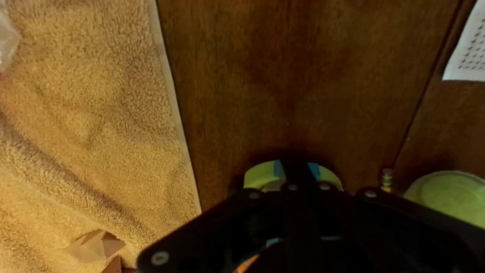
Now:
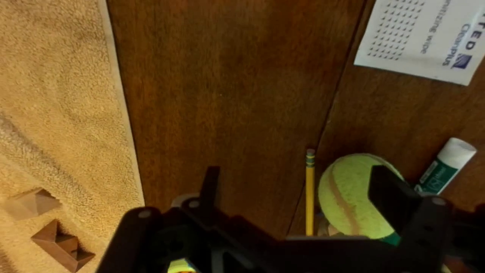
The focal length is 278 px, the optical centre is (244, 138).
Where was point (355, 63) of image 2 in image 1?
[444, 77]
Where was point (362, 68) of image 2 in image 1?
[450, 82]
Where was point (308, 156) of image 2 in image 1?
[385, 177]
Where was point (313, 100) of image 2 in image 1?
[391, 120]
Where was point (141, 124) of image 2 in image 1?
[202, 160]
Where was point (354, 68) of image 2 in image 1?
[440, 82]
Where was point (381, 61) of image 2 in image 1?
[474, 72]
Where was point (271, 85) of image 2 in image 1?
[343, 109]
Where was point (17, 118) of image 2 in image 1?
[78, 168]
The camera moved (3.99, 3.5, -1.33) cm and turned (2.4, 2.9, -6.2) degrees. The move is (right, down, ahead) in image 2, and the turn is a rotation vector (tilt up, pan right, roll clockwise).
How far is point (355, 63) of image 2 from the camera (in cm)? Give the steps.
Same point in image 1: (444, 77)
Lens distortion: small
Corrected for the turn = (444, 77) rotated by (-2.4, -2.9, 6.2) degrees = (427, 111)
Shift in x = 427 − 355 = 72 px
Pixels from centre = 427 − 244 = 183 px
Depth = (focal length × move right − pixels from centre × move ahead) / shift = (278 × 3.99 − 183 × (-1.33)) / 72 = (1109.22 − (-243.39)) / 72 = 1352.61 / 72 = 18.8 cm
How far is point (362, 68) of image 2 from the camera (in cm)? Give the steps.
Same point in image 1: (450, 82)
Lens distortion: small
Corrected for the turn = (450, 82) rotated by (-2.4, -2.9, 6.2) degrees = (432, 117)
Shift in x = 432 − 362 = 70 px
Pixels from centre = 432 − 244 = 188 px
Depth = (focal length × move right − pixels from centre × move ahead) / shift = (278 × 3.99 − 188 × (-1.33)) / 70 = (1109.22 − (-250.04)) / 70 = 1359.26 / 70 = 19.4 cm
